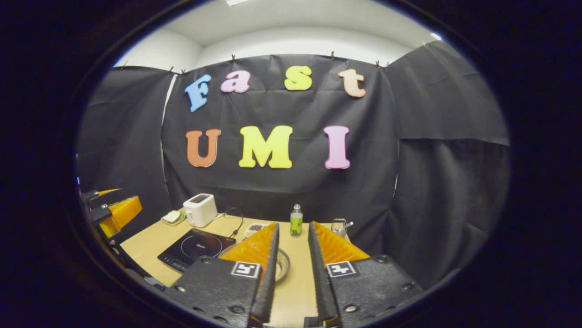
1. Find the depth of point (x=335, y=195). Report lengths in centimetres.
approx. 91.2 centimetres
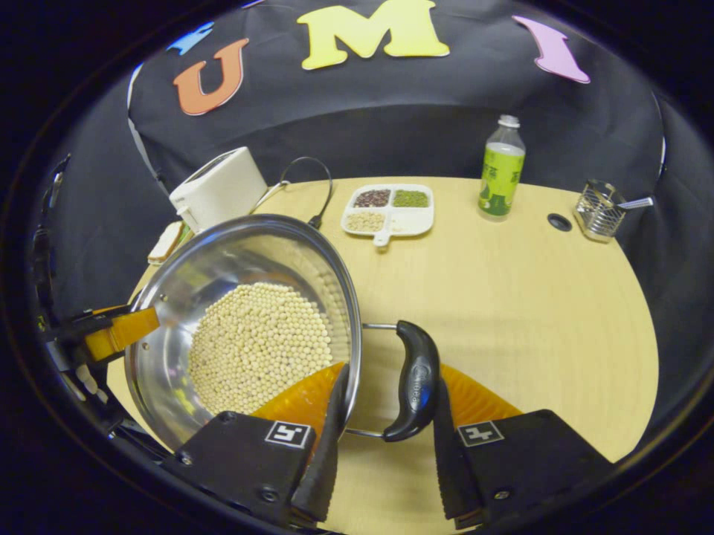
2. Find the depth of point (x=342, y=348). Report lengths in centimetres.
approx. 17.2 centimetres
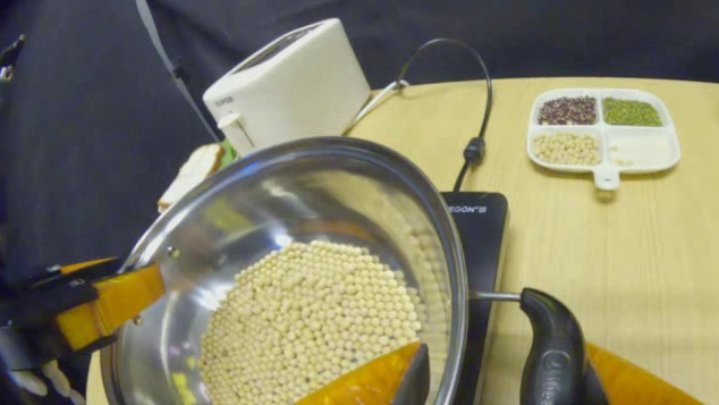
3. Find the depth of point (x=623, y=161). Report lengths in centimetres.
approx. 26.4 centimetres
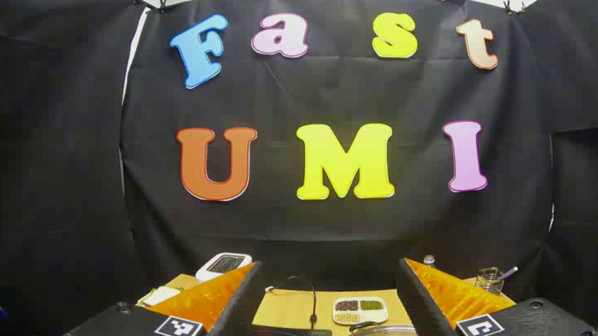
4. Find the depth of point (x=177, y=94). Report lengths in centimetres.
approx. 94.6 centimetres
